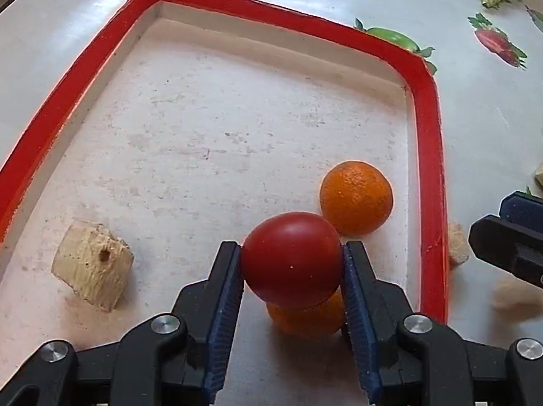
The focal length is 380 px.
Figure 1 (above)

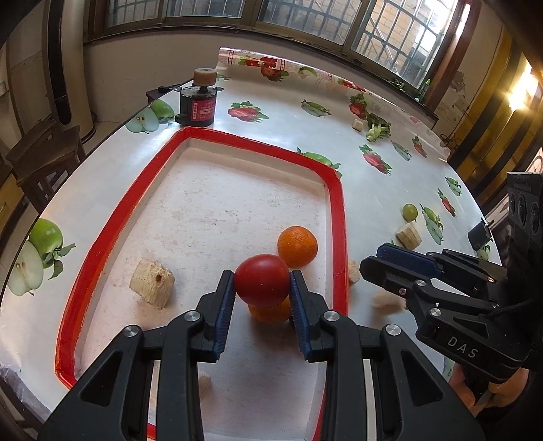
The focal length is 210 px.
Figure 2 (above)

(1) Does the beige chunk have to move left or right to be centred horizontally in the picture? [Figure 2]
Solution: right
